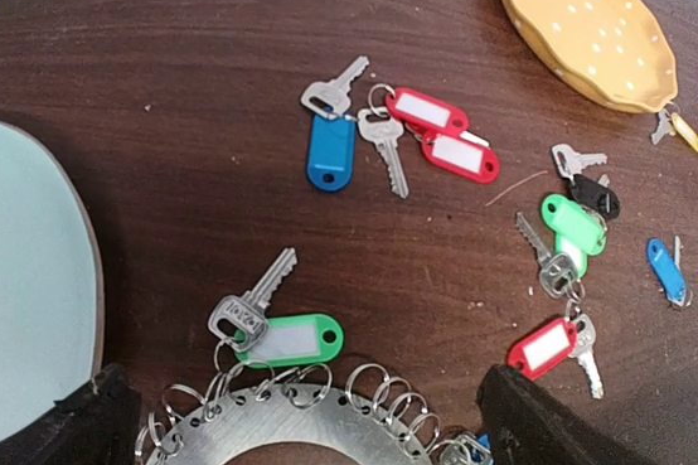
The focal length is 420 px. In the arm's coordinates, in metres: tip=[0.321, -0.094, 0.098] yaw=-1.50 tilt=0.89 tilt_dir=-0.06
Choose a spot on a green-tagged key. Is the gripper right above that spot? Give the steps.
Green-tagged key: pixel (299, 339)
Where the gripper would land: (283, 380)
Error right in the picture ≈ 0.007 m
Error up in the picture ≈ 0.019 m
Picture right, in the arm's axes = (cos(yaw), sin(yaw)) = (cos(-1.50), sin(-1.50)) = (0.071, -0.997)
Picture up, in the arm's axes = (-sin(yaw), cos(yaw)) = (0.997, 0.071)
Move = error right × picture right + error up × picture up = 0.007 × (0.071, -0.997) + 0.019 × (0.997, 0.071) = (0.019, -0.006) m
Target = tip + move = (0.321, -0.094) + (0.019, -0.006) = (0.340, -0.100) m
Distance to move = √(0.019² + (-0.006)²) = 0.01992 m
Lined up (within 0.02 m)? 0.01992 < 0.02, so yes
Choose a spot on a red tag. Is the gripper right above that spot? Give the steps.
Red tag: pixel (539, 352)
Where the gripper would land: (283, 380)
Error right in the picture ≈ 0.134 m
Error up in the picture ≈ 0.004 m
Picture right, in the arm's axes = (cos(yaw), sin(yaw)) = (cos(-1.50), sin(-1.50)) = (0.071, -0.997)
Picture up, in the arm's axes = (-sin(yaw), cos(yaw)) = (0.997, 0.071)
Move = error right × picture right + error up × picture up = 0.134 × (0.071, -0.997) + 0.004 × (0.997, 0.071) = (0.014, -0.133) m
Target = tip + move = (0.321, -0.094) + (0.014, -0.133) = (0.335, -0.227) m
Distance to move = √(0.014² + (-0.133)²) = 0.134 m
Lined up (within 0.02 m)? 0.134 ≥ 0.02, so no
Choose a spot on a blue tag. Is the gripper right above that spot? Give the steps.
Blue tag: pixel (329, 169)
Where the gripper would land: (283, 380)
Error right in the picture ≈ 0.021 m
Error up in the picture ≈ 0.101 m
Picture right, in the arm's axes = (cos(yaw), sin(yaw)) = (cos(-1.50), sin(-1.50)) = (0.071, -0.997)
Picture up, in the arm's axes = (-sin(yaw), cos(yaw)) = (0.997, 0.071)
Move = error right × picture right + error up × picture up = 0.021 × (0.071, -0.997) + 0.101 × (0.997, 0.071) = (0.102, -0.014) m
Target = tip + move = (0.321, -0.094) + (0.102, -0.014) = (0.423, -0.108) m
Distance to move = √(0.102² + (-0.014)²) = 0.103 m
Lined up (within 0.02 m)? 0.103 ≥ 0.02, so no
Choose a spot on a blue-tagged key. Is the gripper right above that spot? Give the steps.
Blue-tagged key: pixel (665, 265)
Where the gripper would land: (283, 380)
Error right in the picture ≈ 0.260 m
Error up in the picture ≈ 0.045 m
Picture right, in the arm's axes = (cos(yaw), sin(yaw)) = (cos(-1.50), sin(-1.50)) = (0.071, -0.997)
Picture up, in the arm's axes = (-sin(yaw), cos(yaw)) = (0.997, 0.071)
Move = error right × picture right + error up × picture up = 0.260 × (0.071, -0.997) + 0.045 × (0.997, 0.071) = (0.063, -0.256) m
Target = tip + move = (0.321, -0.094) + (0.063, -0.256) = (0.384, -0.350) m
Distance to move = √(0.063² + (-0.256)²) = 0.264 m
Lined up (within 0.02 m)? 0.264 ≥ 0.02, so no
